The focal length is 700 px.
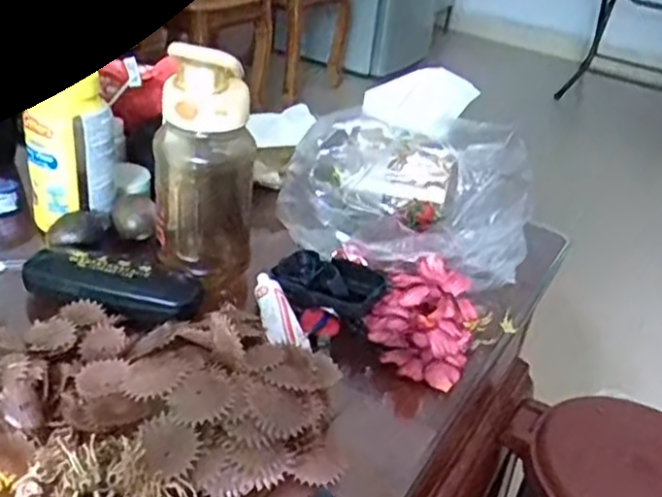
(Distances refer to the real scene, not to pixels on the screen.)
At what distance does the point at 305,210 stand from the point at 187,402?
0.893ft

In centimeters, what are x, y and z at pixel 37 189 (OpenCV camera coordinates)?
(-28.8, -5.8, 68.2)

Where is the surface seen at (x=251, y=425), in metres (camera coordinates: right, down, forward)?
(-0.053, 0.119, 0.467)

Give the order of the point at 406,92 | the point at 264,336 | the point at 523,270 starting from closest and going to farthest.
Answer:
the point at 264,336
the point at 406,92
the point at 523,270

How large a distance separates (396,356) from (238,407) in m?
0.171

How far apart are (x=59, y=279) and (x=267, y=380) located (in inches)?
8.96

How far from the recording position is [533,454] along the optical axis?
829mm

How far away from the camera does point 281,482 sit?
47.4cm

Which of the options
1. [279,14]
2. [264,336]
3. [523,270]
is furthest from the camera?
[279,14]

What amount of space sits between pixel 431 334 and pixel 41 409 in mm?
308

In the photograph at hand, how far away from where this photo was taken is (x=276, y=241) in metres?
0.894

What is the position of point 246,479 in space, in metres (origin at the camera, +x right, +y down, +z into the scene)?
(-0.056, 0.152, 0.459)

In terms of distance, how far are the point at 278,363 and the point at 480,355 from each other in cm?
20.8

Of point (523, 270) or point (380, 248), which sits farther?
point (523, 270)

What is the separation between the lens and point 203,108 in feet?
1.849

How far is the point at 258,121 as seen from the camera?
84.4 cm

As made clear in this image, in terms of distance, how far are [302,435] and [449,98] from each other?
45.5cm

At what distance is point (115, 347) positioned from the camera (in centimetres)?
55.4

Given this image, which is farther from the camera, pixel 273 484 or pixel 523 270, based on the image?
pixel 523 270

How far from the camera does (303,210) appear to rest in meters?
0.691

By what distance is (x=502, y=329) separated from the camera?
0.650 meters

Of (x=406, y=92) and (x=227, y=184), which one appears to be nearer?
(x=227, y=184)

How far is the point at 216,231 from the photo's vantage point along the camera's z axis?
2.134 feet
